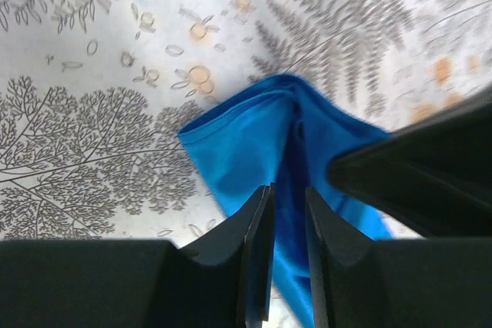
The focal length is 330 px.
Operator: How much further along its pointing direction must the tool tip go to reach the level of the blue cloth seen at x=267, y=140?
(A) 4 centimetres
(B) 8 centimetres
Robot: (A)
